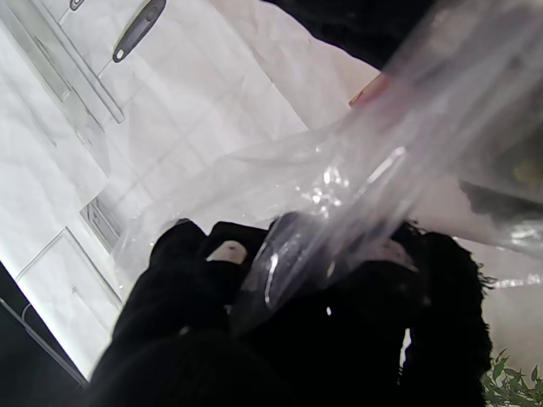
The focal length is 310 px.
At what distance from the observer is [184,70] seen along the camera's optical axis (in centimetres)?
52.2

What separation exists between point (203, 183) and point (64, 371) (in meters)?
1.79

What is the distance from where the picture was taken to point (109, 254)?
60.4 cm

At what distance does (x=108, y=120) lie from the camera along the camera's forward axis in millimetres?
571

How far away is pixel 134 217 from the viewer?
584 millimetres

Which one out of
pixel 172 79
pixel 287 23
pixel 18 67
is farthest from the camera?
pixel 18 67

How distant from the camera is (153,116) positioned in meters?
0.55

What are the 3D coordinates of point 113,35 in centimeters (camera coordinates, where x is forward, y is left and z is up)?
(54.4, 26.8, 28.6)

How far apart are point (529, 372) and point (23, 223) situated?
95.6 centimetres

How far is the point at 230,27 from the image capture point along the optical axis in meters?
0.49

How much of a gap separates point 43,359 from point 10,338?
0.19m

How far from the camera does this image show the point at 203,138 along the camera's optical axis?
1.742 ft

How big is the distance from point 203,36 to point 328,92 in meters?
0.22

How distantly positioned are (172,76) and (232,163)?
0.18 m

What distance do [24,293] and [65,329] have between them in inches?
4.69

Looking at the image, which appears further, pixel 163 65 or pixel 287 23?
pixel 163 65

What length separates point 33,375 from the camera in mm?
1586

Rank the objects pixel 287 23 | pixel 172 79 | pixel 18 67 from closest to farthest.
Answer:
pixel 287 23 < pixel 172 79 < pixel 18 67

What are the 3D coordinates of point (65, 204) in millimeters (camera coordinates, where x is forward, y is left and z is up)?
(616, 398, -3)

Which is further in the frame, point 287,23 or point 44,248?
point 44,248

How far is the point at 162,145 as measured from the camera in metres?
0.55

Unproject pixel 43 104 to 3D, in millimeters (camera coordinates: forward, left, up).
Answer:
(595, 423, 183)

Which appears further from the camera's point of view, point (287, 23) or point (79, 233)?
point (79, 233)
